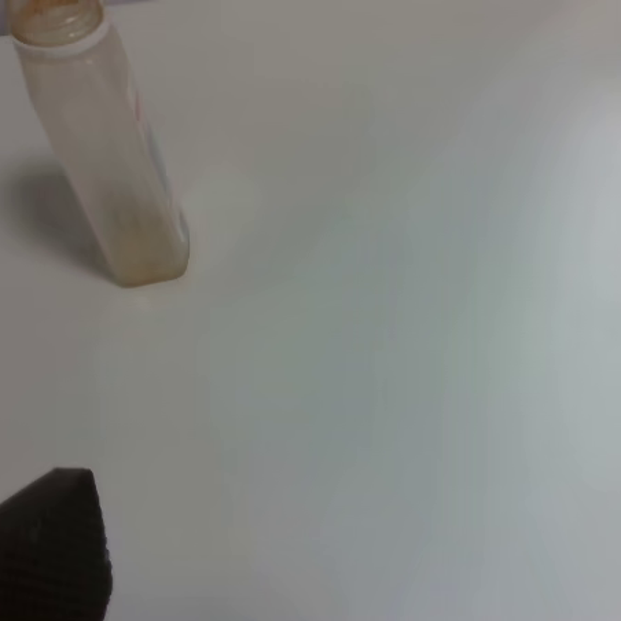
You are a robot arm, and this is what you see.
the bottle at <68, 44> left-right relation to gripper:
left
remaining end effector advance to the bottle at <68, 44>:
0.277m
